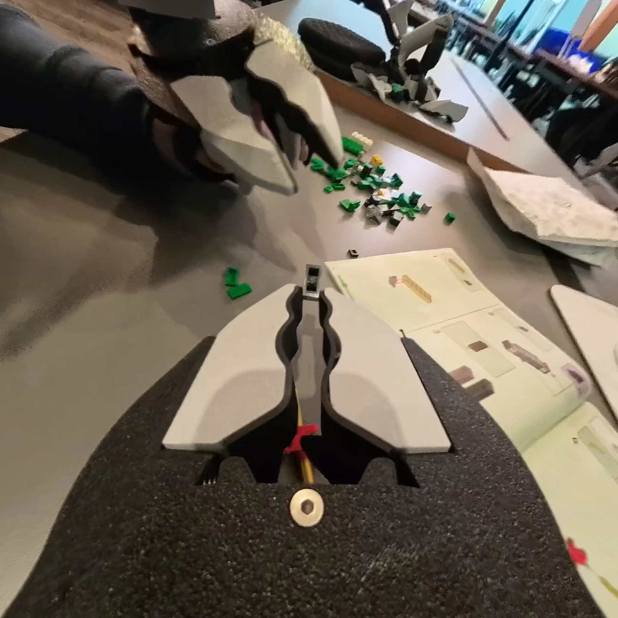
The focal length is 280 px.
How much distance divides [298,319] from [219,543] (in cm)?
9.6

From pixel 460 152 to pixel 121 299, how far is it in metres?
0.588

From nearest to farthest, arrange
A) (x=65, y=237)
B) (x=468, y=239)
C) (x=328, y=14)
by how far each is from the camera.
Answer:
(x=65, y=237) → (x=468, y=239) → (x=328, y=14)

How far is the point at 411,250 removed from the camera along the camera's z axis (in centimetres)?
30.6

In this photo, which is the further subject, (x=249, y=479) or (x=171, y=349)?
(x=171, y=349)

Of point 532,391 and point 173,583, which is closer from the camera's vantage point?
point 173,583

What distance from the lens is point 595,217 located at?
1.292ft

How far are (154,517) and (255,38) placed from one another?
23.5 cm

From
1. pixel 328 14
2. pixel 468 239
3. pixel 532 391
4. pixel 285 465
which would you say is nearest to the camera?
pixel 285 465

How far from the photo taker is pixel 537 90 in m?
2.970

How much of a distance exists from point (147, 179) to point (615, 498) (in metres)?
0.429

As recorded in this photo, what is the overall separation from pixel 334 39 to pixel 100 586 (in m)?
0.641

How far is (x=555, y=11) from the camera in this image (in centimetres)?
485.6

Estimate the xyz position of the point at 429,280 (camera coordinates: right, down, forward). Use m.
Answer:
(0.119, -0.027, 0.283)

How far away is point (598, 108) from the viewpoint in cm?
241.5

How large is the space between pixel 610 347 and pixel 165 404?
0.434 m

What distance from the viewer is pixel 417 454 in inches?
2.43

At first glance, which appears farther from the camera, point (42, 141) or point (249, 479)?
point (42, 141)

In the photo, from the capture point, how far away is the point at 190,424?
0.220 feet

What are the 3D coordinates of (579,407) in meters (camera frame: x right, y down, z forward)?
(0.229, 0.084, 0.239)

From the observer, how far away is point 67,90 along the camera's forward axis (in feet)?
0.666

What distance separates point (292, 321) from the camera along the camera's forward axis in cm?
10.2

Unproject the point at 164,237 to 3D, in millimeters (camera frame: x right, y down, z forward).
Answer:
(-108, -52, 213)
